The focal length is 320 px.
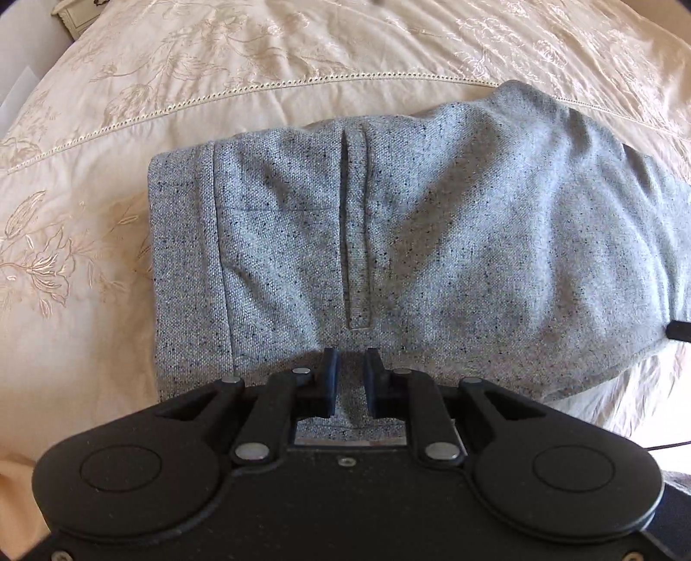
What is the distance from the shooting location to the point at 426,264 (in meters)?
0.158

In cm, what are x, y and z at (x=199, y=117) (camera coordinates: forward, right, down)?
(19.9, -11.1, -12.3)

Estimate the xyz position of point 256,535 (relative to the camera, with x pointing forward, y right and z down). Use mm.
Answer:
(39, -15, 41)

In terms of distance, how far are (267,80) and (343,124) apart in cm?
10.9

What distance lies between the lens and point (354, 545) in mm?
38

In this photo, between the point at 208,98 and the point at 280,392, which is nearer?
the point at 280,392

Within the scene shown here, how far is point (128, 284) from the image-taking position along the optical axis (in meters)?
0.162

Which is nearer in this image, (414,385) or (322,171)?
(414,385)

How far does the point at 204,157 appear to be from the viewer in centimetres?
14.3

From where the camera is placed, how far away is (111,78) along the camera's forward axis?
20.7 cm

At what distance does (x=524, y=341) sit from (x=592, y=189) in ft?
0.531

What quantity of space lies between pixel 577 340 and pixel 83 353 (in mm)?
305

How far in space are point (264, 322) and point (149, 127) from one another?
0.190m

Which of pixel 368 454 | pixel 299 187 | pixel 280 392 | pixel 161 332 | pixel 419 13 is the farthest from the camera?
pixel 419 13

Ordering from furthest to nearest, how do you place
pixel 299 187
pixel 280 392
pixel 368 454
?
pixel 299 187, pixel 280 392, pixel 368 454

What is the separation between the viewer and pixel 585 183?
20.6 centimetres

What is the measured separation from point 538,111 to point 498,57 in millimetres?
94

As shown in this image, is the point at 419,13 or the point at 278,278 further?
the point at 419,13

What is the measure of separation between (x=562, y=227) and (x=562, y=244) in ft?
0.048

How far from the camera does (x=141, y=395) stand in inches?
5.80

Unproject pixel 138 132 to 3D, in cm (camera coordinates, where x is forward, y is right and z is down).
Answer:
(19.2, -16.4, -11.7)

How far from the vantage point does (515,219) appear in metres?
0.174

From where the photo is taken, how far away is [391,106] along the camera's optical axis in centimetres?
21.2
